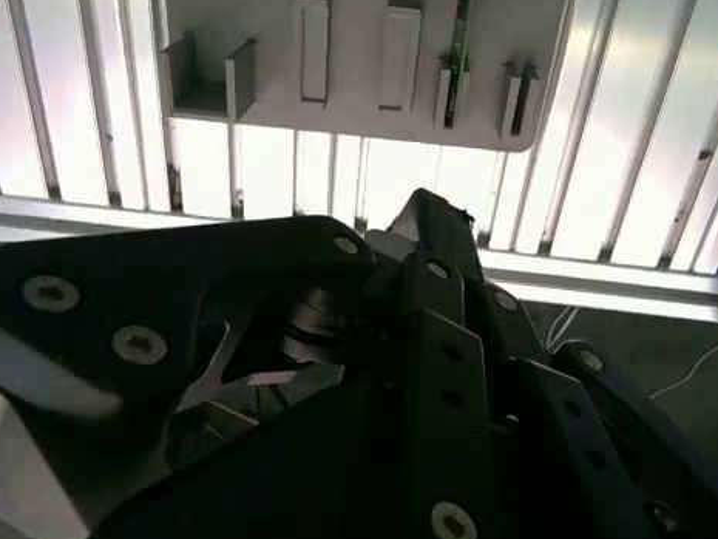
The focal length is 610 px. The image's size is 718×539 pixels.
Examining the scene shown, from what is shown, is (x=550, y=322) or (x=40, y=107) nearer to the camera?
(x=40, y=107)

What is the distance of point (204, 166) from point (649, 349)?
1.36m

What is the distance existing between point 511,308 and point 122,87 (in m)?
0.31

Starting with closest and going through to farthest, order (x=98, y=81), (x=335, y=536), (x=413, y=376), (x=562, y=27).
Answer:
(x=335, y=536)
(x=413, y=376)
(x=562, y=27)
(x=98, y=81)

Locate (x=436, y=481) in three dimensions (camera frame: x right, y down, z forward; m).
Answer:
(0.009, 0.025, 0.071)

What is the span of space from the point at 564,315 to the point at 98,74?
1253 mm

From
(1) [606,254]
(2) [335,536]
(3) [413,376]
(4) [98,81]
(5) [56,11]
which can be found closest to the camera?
(2) [335,536]

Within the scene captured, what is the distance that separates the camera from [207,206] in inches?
15.68

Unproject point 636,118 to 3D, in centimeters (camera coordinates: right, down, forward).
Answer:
(15.9, -8.7, 34.0)

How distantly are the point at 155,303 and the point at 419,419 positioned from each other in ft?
0.12

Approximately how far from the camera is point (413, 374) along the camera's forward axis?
88mm

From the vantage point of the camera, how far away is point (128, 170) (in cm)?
39.0

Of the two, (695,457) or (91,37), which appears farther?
(91,37)

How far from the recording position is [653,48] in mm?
319

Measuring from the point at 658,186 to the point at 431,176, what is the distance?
5.45 inches

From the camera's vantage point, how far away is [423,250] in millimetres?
129

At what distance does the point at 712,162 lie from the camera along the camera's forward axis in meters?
0.35

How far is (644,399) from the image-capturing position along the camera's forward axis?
4.54 inches

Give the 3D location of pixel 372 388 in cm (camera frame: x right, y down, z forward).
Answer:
(0.2, 1.8, 9.2)

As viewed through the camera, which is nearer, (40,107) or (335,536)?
(335,536)

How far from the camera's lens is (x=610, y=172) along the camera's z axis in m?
0.36

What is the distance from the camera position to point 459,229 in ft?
0.51

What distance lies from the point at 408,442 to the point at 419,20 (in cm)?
27.5
